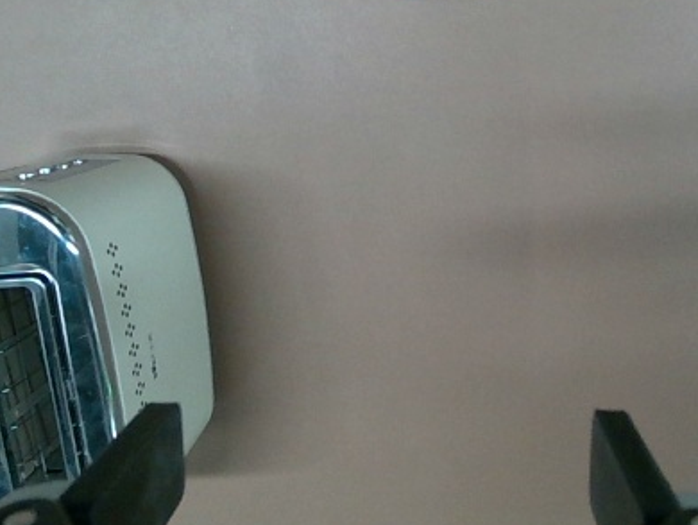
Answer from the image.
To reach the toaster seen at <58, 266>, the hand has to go left.
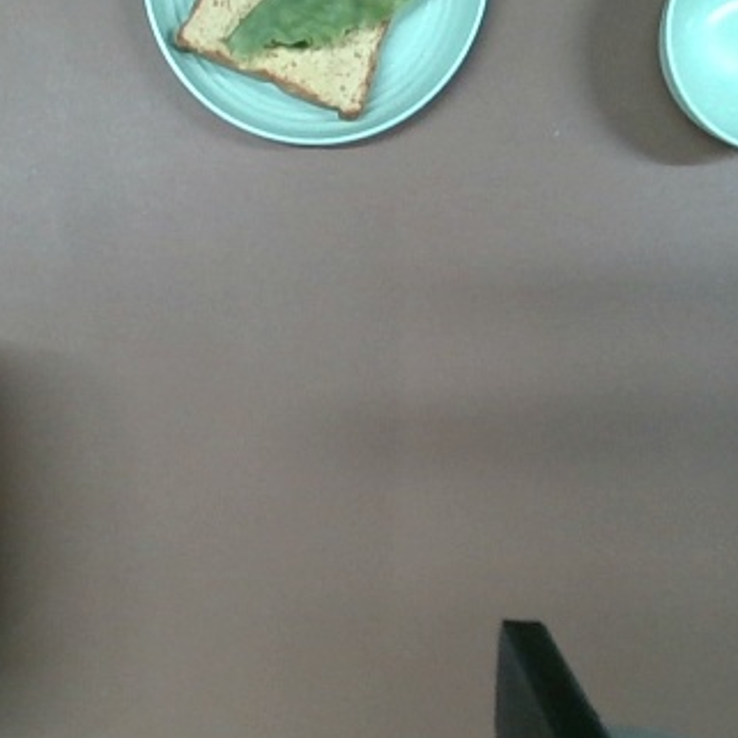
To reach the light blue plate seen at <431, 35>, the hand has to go right.
